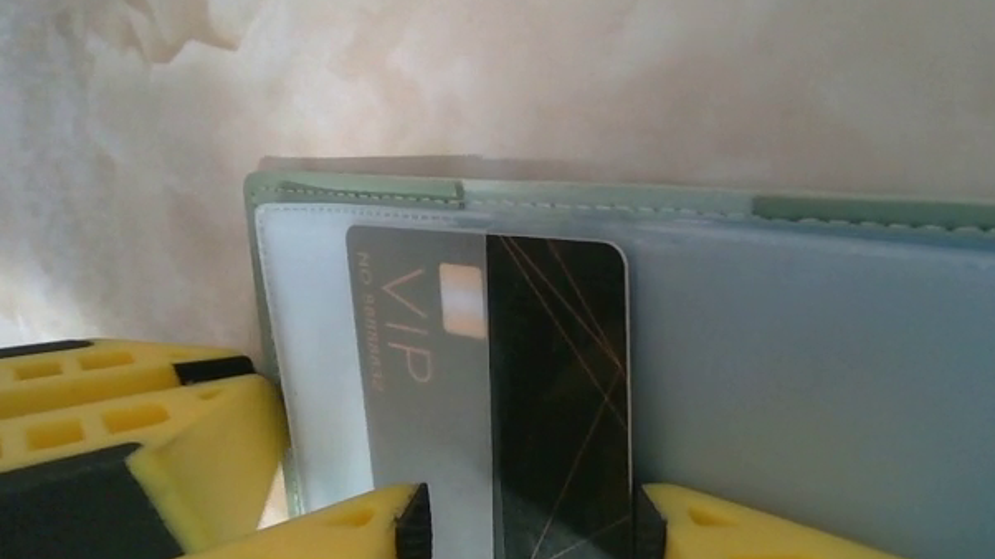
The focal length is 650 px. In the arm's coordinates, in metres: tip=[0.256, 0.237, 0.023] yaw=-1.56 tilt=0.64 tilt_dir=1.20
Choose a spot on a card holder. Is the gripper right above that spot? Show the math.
Card holder: at (847, 377)
Spot straight below the gripper: (554, 498)
Offset right in the picture ~ 0.036 m
Offset up in the picture ~ 0.025 m
Picture right, in the arm's axes = (cos(yaw), sin(yaw)) = (cos(-1.56), sin(-1.56)) = (0.011, -1.000)
Picture up, in the arm's axes = (-sin(yaw), cos(yaw)) = (1.000, 0.011)
Move = offset right * picture right + offset up * picture up = 0.036 * (0.011, -1.000) + 0.025 * (1.000, 0.011) = (0.025, -0.036) m
Goal = tip + move = (0.256, 0.237) + (0.025, -0.036) = (0.281, 0.201) m
Length of the move = sqrt(0.025**2 + (-0.036)**2) = 0.044 m
Lined up (within 0.02 m)? 0.044 >= 0.02, so no
